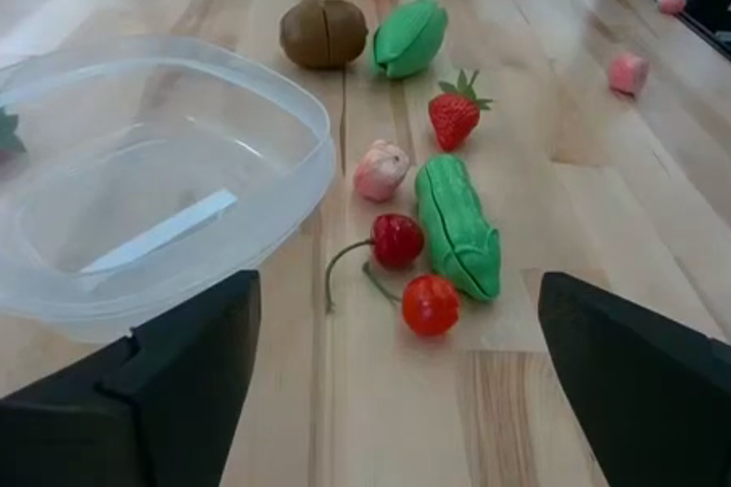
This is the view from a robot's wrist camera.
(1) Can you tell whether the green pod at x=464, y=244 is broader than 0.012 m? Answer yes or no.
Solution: yes
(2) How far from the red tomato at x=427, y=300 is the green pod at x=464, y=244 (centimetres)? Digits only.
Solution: 3.3
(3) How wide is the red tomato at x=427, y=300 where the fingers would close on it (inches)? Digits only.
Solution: 0.9
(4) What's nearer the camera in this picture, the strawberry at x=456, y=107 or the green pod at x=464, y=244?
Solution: green pod
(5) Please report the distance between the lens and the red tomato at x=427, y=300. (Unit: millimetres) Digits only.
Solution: 208
